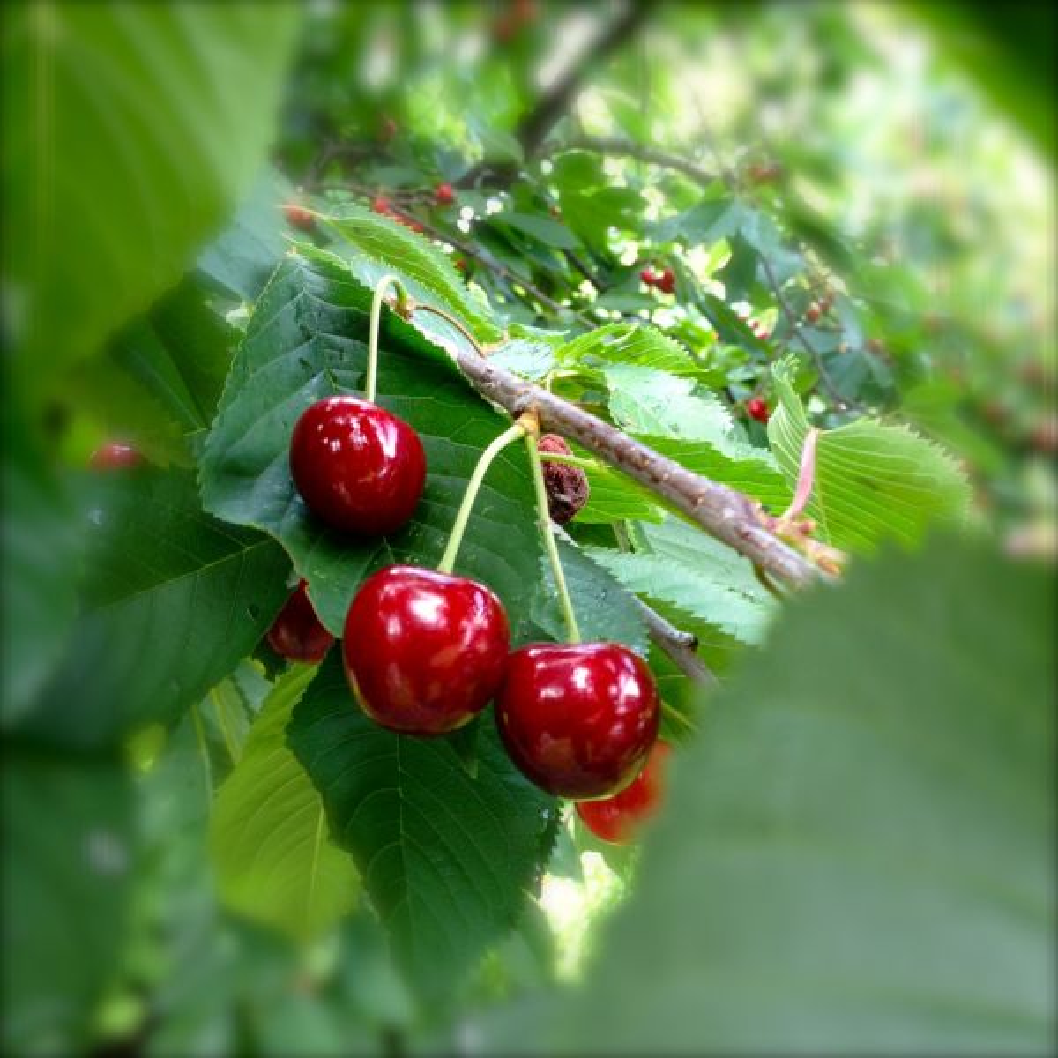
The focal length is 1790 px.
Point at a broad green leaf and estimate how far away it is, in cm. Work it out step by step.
Pixel: (854, 836)
Endpoints: (706, 1053), (1034, 572)
Apparent size = sqrt((1034 - 706)^2 + (1053 - 572)^2) = 582 px
Real size ≈ 5.2 cm
Depth = focal length * real size / apparent size = 1790 * 5.2 / 582 = 16.0 cm
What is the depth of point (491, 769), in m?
0.31
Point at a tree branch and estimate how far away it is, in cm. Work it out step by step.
Pixel: (646, 468)
Endpoints: (455, 351), (822, 577)
Apparent size = sqrt((822 - 455)^2 + (577 - 351)^2) = 431 px
Real size ≈ 6.1 cm
Depth = focal length * real size / apparent size = 1790 * 6.1 / 431 = 25.3 cm
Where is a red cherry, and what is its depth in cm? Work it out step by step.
Pixel: (424, 649)
Endpoints: (411, 566), (436, 734)
Apparent size = sqrt((436 - 411)^2 + (734 - 566)^2) = 170 px
Real size ≈ 2.4 cm
Depth = focal length * real size / apparent size = 1790 * 2.4 / 170 = 25.3 cm
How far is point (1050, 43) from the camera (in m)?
0.15
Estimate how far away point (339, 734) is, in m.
0.30
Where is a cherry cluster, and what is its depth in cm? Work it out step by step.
Pixel: (462, 635)
Endpoints: (290, 448), (639, 815)
Apparent size = sqrt((639 - 290)^2 + (815 - 448)^2) = 506 px
Real size ≈ 7.4 cm
Depth = focal length * real size / apparent size = 1790 * 7.4 / 506 = 26.2 cm
